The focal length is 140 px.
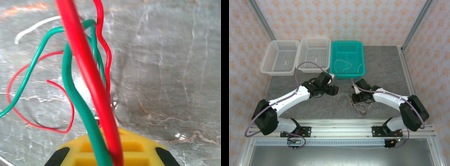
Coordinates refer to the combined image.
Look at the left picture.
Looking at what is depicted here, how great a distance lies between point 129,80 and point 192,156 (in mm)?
73

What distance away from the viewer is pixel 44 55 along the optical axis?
4.83 inches

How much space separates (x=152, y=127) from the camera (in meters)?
0.104

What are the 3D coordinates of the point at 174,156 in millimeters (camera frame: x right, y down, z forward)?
(48, 57, 103)

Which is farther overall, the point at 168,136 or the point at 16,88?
the point at 16,88

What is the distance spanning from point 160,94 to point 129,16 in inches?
2.33

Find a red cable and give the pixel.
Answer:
[83,62]

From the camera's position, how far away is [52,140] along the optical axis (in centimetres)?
14.0

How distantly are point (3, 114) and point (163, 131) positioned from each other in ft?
0.563

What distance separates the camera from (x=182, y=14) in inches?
3.29

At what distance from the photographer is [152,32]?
3.58 inches

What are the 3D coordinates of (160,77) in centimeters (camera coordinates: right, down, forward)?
(3.4, -0.3, 9.5)

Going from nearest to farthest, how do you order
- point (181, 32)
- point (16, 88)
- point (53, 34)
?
1. point (181, 32)
2. point (53, 34)
3. point (16, 88)

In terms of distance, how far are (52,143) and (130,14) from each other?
0.468ft

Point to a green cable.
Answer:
(69, 87)

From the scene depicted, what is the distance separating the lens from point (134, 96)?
0.103 metres

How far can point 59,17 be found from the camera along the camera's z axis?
11.0 centimetres

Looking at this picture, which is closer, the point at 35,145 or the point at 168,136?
the point at 168,136

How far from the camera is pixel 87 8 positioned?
4.01 inches
